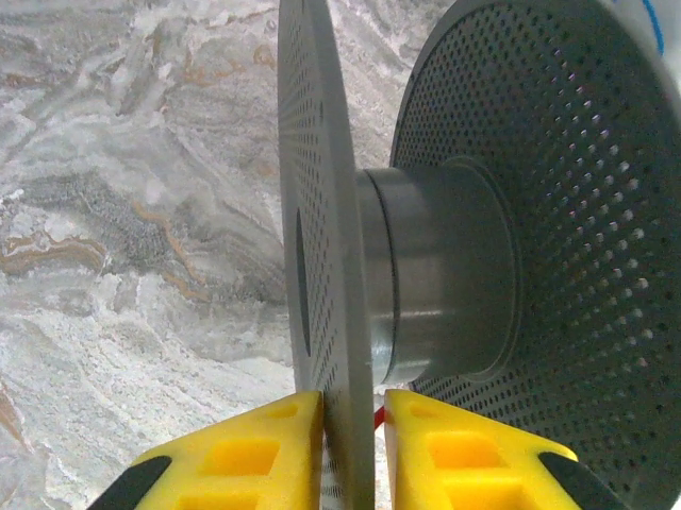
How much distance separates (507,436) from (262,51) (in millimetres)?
266

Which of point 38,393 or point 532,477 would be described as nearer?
point 532,477

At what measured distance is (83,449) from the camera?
8.94 inches

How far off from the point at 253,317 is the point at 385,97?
0.545ft

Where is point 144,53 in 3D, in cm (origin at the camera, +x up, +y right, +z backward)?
(12.3, -12.3, -25.2)

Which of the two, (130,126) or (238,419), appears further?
(130,126)

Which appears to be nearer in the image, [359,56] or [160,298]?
[160,298]

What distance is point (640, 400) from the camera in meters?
0.083

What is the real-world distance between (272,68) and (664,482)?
269 millimetres

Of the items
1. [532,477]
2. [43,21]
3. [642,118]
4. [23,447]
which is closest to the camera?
[532,477]

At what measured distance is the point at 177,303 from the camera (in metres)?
0.243

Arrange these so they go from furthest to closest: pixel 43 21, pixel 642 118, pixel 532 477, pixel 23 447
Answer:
pixel 43 21 > pixel 23 447 > pixel 642 118 > pixel 532 477

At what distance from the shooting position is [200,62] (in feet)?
0.845

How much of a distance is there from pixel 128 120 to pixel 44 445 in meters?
0.188

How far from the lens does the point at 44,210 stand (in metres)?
0.235

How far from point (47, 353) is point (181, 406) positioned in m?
0.079

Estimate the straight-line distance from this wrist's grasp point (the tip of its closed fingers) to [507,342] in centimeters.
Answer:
5.4

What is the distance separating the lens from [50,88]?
24.1 cm

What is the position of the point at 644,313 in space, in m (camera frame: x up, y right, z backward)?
(-0.012, 0.060, -0.082)

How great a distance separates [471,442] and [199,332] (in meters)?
0.204

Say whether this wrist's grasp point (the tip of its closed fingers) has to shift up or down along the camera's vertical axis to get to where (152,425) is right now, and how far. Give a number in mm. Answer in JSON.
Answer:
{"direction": "down", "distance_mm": 61}

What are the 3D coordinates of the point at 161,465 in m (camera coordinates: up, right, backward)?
(-0.031, -0.028, -0.062)

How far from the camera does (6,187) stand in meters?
0.232

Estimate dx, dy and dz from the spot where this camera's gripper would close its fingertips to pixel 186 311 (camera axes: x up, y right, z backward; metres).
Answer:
(0.002, -0.094, -0.150)

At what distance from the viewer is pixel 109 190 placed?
0.241 metres

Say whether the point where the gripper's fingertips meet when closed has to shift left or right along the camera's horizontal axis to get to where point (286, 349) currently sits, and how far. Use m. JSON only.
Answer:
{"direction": "left", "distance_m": 0.037}

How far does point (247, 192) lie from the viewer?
0.838 ft
